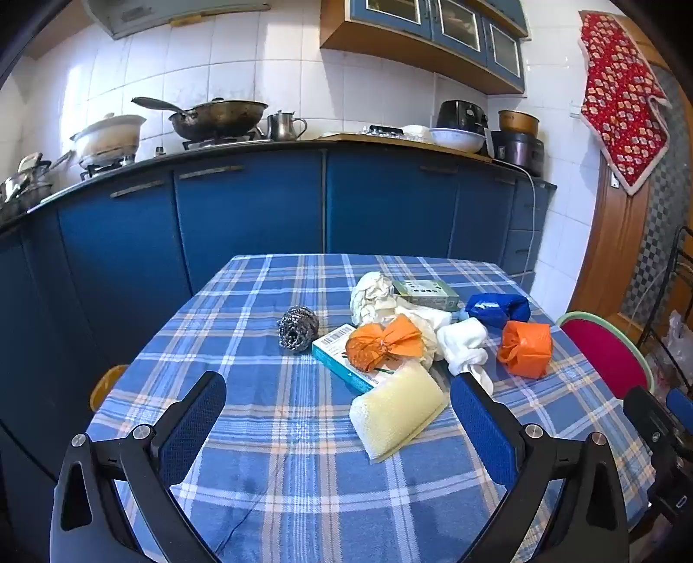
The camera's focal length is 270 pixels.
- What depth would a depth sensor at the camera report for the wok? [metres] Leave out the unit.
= 0.577
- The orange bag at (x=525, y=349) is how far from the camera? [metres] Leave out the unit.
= 0.203
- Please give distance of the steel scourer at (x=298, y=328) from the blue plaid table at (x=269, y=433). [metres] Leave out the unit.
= 0.109
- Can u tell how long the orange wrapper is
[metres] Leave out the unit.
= 0.067
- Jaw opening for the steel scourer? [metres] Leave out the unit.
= 0.042
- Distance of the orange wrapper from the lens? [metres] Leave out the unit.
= 0.230
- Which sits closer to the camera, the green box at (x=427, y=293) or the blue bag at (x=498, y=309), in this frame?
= blue bag
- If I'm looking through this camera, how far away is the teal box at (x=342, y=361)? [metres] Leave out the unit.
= 0.242
